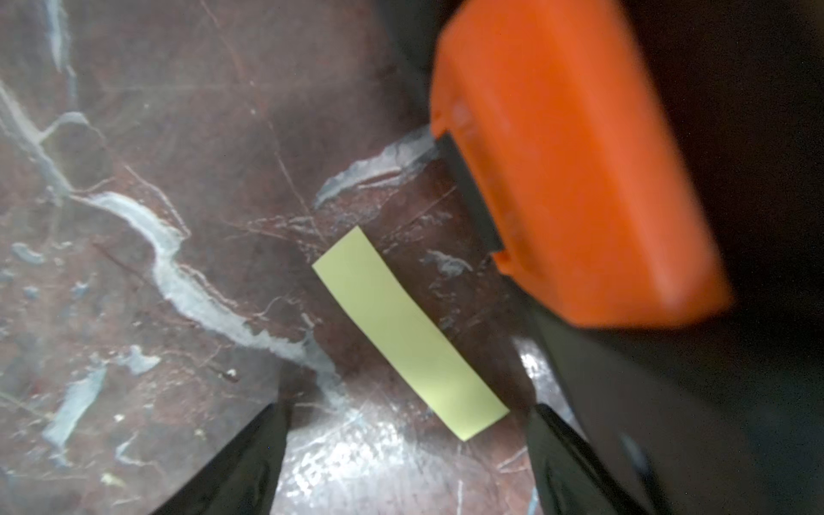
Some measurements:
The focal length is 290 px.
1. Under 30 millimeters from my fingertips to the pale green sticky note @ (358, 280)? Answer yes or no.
No
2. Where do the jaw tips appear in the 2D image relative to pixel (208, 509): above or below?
Above
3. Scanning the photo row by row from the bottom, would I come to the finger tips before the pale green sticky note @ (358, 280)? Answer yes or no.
Yes
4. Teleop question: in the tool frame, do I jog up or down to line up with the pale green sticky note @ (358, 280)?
Up
